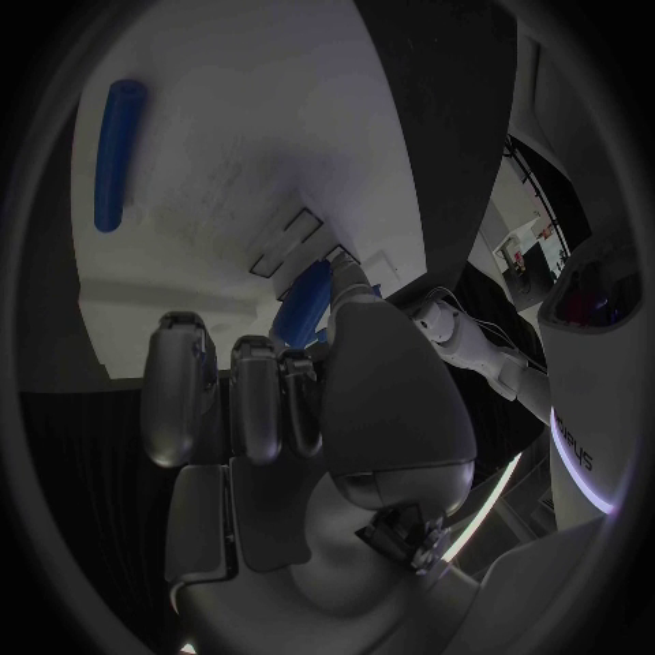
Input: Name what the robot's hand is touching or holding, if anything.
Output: a blue bar
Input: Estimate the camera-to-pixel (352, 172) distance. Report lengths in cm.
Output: around 9 cm
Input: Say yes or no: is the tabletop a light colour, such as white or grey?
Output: yes
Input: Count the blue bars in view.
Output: two
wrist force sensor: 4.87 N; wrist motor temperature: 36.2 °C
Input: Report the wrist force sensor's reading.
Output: 4.87 N
